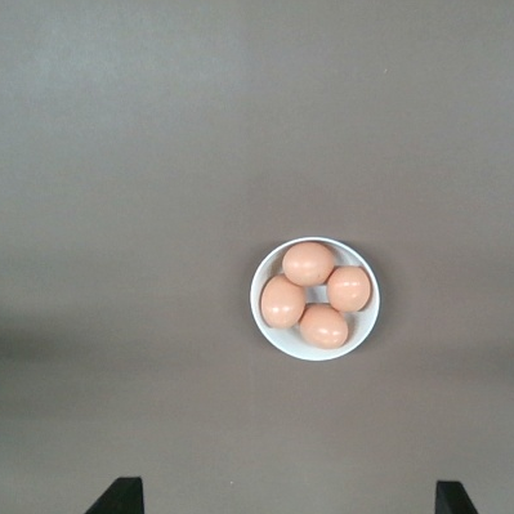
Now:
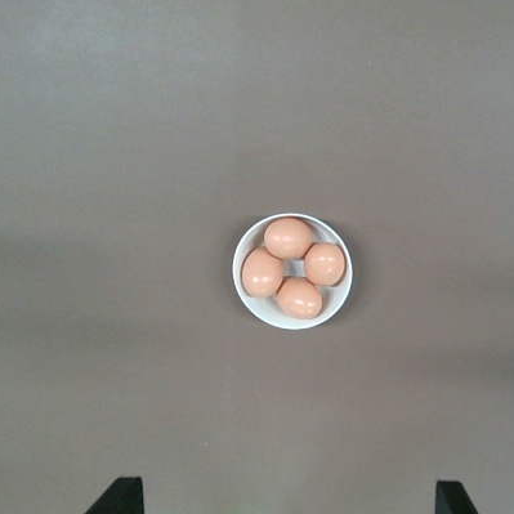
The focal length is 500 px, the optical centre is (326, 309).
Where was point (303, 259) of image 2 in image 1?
[325, 285]
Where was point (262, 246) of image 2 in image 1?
[280, 274]
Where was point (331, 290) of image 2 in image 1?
[357, 316]
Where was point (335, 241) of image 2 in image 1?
[359, 264]
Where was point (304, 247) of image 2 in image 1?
[326, 272]
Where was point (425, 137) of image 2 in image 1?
[450, 146]
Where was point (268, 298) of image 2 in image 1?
[290, 328]
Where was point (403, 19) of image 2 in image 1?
[420, 23]
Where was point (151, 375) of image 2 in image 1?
[170, 413]
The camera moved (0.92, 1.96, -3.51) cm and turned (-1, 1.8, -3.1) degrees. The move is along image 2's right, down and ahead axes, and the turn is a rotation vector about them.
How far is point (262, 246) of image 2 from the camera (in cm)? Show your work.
Same point in image 1: (280, 274)
Lens distortion: small
With the camera's turn undone = (280, 274) rotated by (1, -1.8, 3.1) degrees = (266, 262)
Parallax in y = 262 - 246 = 16 px
Pixels from centre = 262 - 309 = -47 px
Depth = (focal length * move down - pixels from centre * move ahead) / parallax = (500 * 1.96 - (-47) * (-3.51)) / 16 = (980 - 164.97) / 16 = 815.03 / 16 = 50.9 cm
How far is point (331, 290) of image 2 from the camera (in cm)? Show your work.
Same point in image 1: (357, 316)
Lens distortion: small
With the camera's turn undone = (357, 316) rotated by (1, -1.8, 3.1) degrees = (341, 309)
Parallax in y = 309 - 290 = 19 px
Pixels from centre = 309 - 309 = 0 px
Depth = (focal length * move down - pixels from centre * move ahead) / parallax = (500 * 1.96 - 0 * (-3.51)) / 19 = (980 - 0) / 19 = 980 / 19 = 51.6 cm
